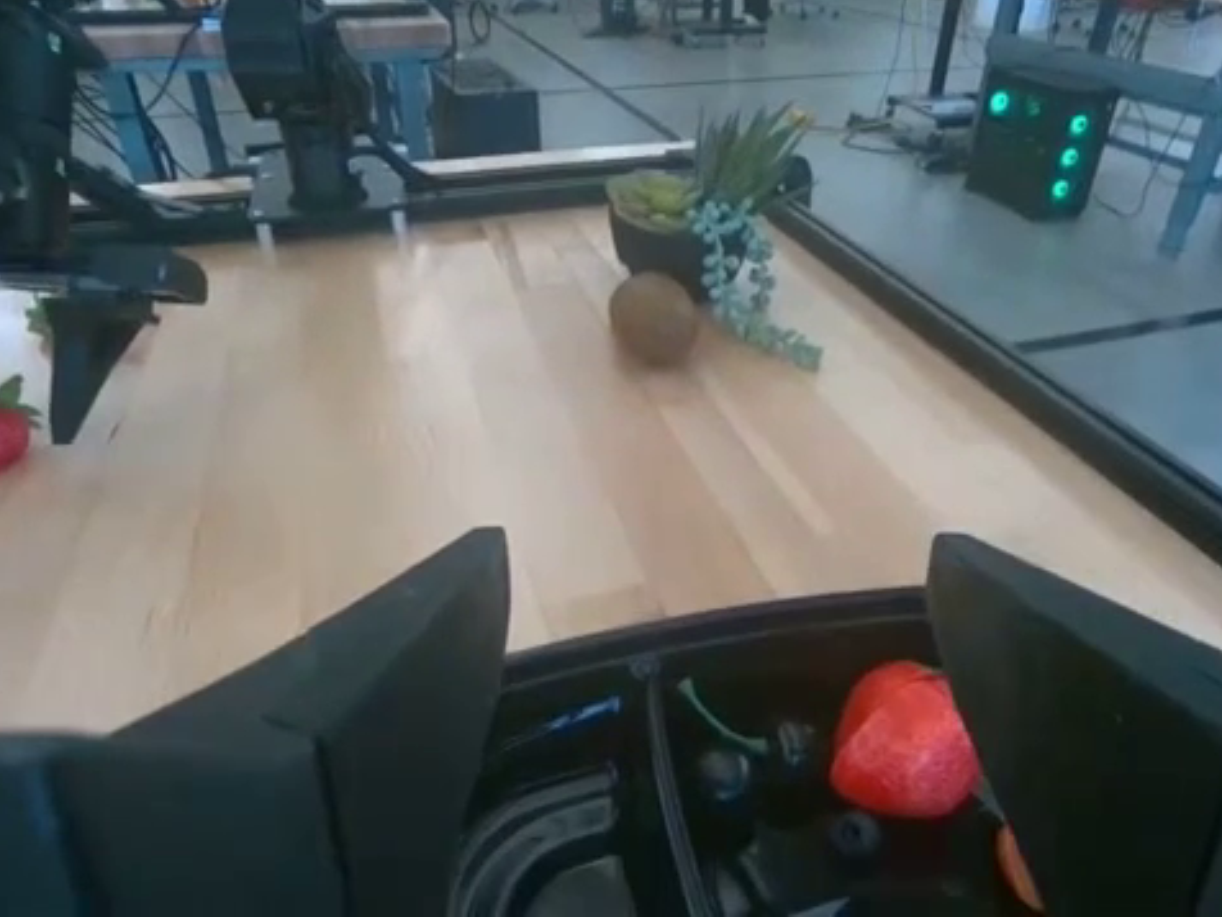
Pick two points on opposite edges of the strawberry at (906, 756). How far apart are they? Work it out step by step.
True size ≈ 4.6 cm
Opposite edges: (906, 661), (906, 818)
Size in pixels = 818 - 661 = 157 px
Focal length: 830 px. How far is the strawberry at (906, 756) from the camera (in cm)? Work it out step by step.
Distance = focal length × true size / size in pixels = 830 × 4.6 / 157 = 24.3 cm
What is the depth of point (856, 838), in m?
0.243
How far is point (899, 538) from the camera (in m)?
0.373
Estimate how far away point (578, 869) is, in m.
0.246
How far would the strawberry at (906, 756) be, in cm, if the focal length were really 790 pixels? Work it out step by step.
Distance = focal length × true size / size in pixels = 790 × 4.6 / 157 = 23.1 cm
